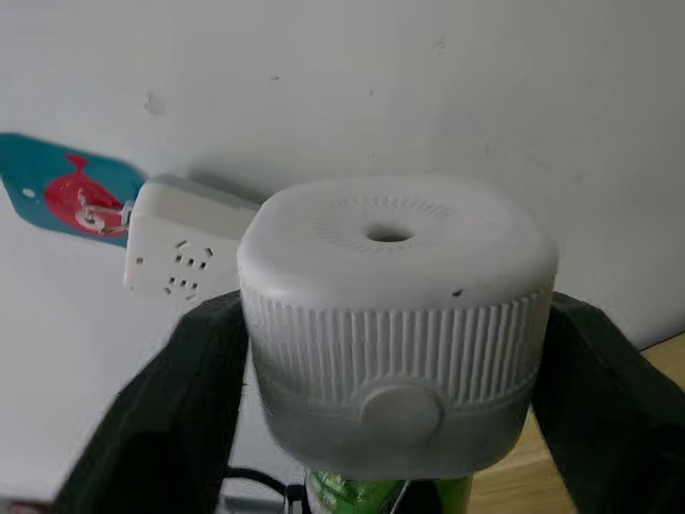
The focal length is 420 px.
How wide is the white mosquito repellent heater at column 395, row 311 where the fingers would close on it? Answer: 5.1 centimeters.
